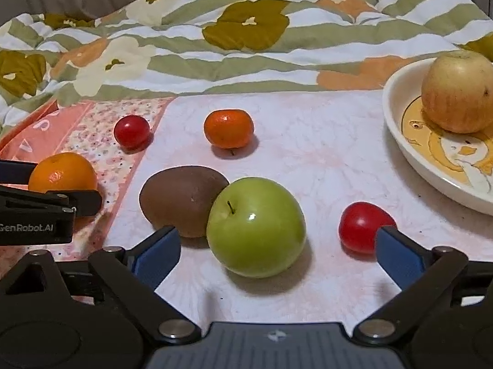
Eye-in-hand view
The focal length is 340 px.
Question: How wide does the hand have to open to take the green apple @ (256, 226)?
Answer: 2.1 in

Question: Which is the more distant of the tangerine @ (63, 172) and the small red fruit @ (360, 221)?
Answer: the tangerine

